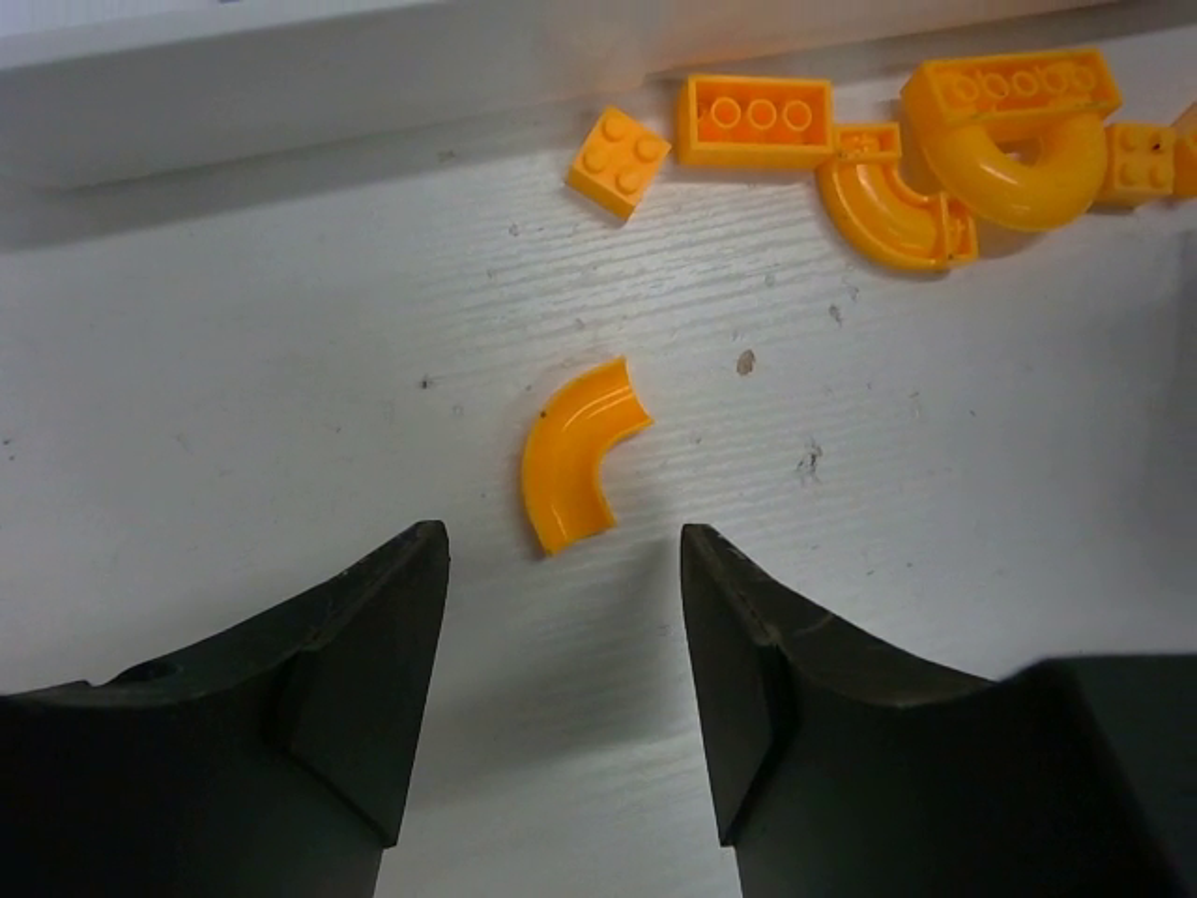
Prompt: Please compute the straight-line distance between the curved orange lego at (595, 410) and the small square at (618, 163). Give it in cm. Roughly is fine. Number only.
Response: 5

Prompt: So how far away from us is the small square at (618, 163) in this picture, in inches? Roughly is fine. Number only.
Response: 6

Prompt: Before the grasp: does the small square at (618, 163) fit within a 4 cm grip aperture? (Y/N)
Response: Y

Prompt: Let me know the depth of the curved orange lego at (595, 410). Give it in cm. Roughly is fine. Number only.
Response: 15

